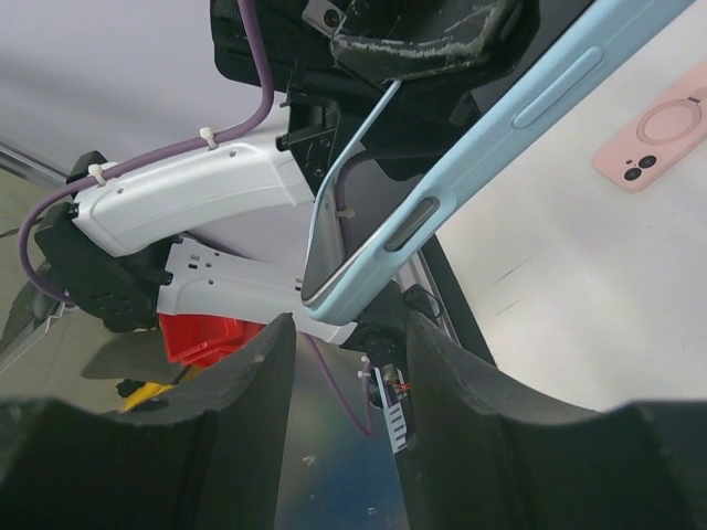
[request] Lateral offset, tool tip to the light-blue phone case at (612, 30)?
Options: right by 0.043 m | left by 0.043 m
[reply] right by 0.043 m
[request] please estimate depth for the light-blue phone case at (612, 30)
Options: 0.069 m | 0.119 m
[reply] 0.069 m
